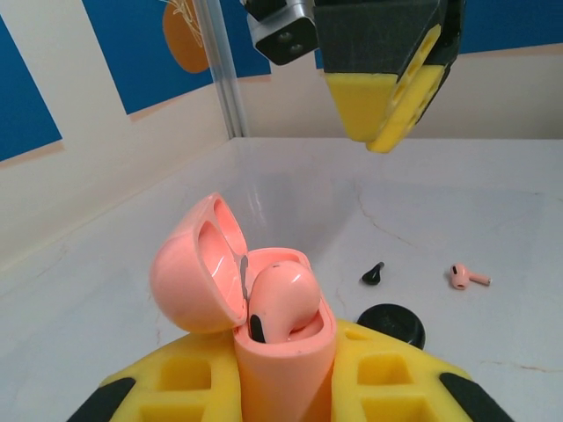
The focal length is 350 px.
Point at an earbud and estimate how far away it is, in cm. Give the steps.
Position in the image: (284, 302)
Endpoints: (249, 302), (319, 302)
Apparent span = 319 − 249 = 70 px
True span ≈ 1.4 cm
Depth = focal length × true span / apparent span = 350 × 1.4 / 70 = 7.0 cm
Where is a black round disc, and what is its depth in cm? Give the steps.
Position in the image: (396, 321)
Endpoints: (367, 310), (424, 333)
Apparent span = √((424 − 367)² + (333 − 310)²) = 61 px
True span ≈ 4.3 cm
Depth = focal length × true span / apparent span = 350 × 4.3 / 61 = 24.7 cm
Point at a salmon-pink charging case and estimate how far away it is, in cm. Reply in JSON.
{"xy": [204, 272], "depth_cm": 5.9}
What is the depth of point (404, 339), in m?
0.237
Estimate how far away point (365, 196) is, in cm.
46.3
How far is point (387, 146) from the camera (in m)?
0.217
